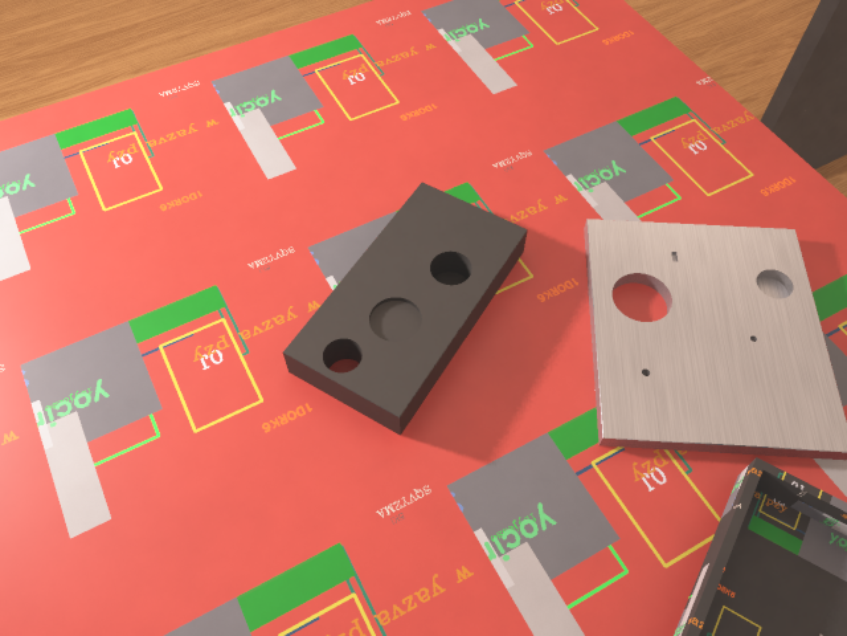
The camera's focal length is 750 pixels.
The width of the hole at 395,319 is 4 centimetres.
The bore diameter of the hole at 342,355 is 3 centimetres.
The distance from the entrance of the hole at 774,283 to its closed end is 1 centimetre.
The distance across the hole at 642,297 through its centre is 5 centimetres.
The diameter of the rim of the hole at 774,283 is 3 centimetres.
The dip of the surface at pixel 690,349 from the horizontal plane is 0 deg.
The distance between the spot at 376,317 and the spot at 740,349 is 27 centimetres.
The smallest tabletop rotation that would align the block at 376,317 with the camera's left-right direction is 59 deg.
